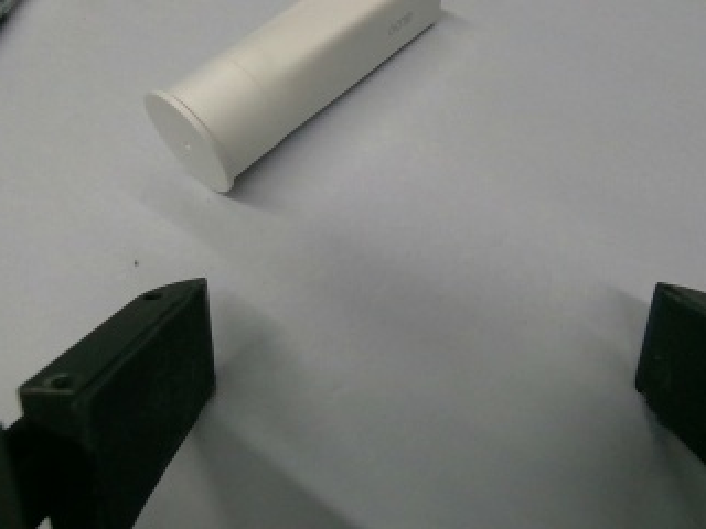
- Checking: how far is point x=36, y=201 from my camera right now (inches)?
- 4.9 in
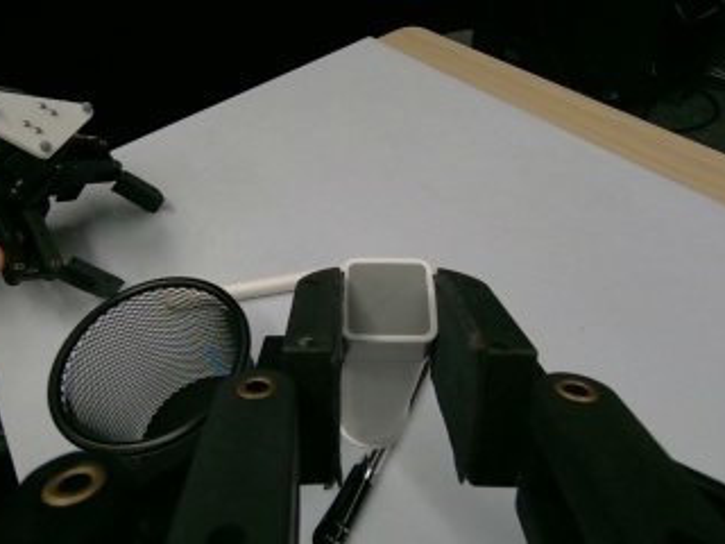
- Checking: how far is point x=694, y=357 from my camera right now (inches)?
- 12.2 in
